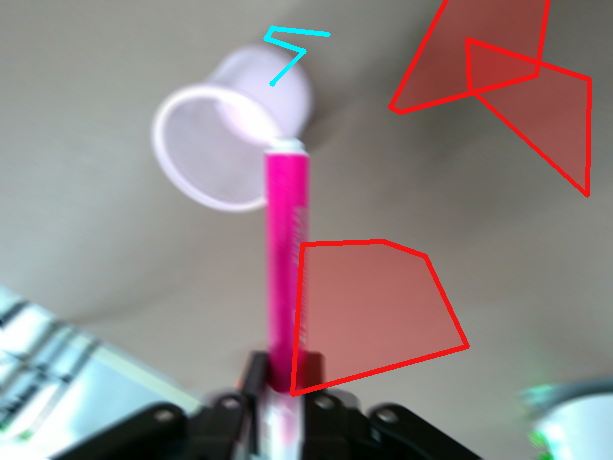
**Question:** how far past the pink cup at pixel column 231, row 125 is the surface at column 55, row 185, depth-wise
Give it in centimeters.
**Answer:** 10.5

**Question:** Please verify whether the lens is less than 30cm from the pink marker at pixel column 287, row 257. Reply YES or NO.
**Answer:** YES.

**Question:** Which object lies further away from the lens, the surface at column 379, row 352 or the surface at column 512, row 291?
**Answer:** surface at column 379, row 352

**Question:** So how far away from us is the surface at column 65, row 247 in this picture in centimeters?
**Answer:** 49.9

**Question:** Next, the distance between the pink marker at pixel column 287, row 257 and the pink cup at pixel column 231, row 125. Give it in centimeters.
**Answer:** 21.8

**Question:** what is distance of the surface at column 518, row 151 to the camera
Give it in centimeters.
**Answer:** 29.6

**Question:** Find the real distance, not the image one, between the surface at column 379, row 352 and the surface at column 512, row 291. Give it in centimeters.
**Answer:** 20.9

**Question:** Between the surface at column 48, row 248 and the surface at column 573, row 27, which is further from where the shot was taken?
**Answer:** surface at column 48, row 248

